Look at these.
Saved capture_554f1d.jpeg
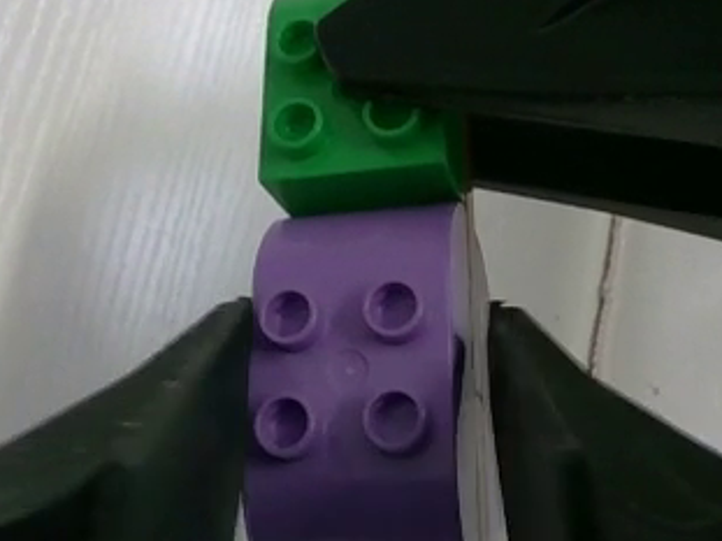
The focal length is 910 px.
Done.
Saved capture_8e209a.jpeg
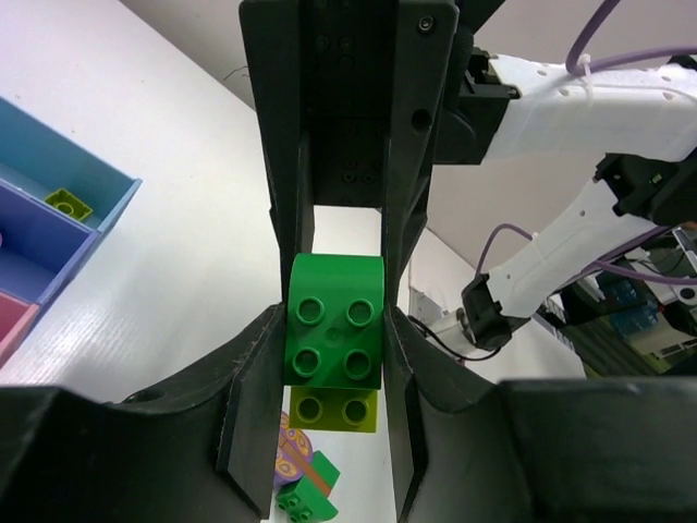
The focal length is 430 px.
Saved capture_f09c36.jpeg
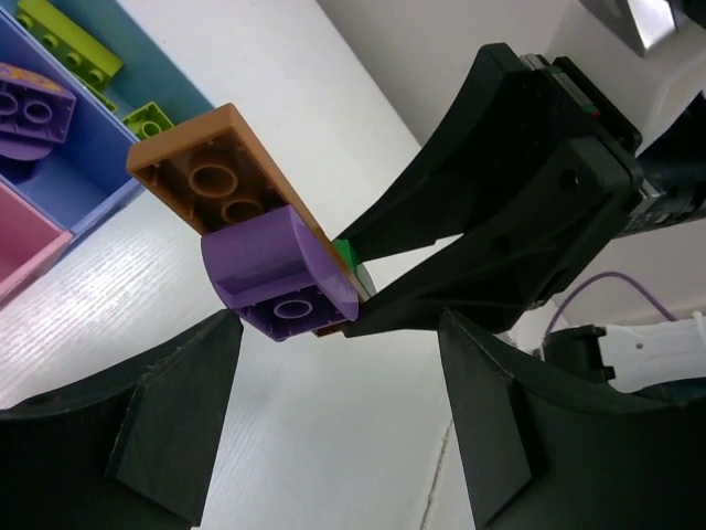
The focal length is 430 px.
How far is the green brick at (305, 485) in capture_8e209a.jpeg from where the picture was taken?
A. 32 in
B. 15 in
B.
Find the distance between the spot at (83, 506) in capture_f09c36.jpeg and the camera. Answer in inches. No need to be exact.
3 in
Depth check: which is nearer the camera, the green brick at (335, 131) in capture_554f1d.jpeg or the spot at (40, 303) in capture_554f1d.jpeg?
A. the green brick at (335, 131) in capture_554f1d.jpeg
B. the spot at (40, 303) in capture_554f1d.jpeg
A.
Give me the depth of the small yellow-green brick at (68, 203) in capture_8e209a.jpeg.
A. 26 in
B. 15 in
B.
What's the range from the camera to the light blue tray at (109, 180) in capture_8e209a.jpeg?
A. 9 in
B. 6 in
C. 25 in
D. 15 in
D.
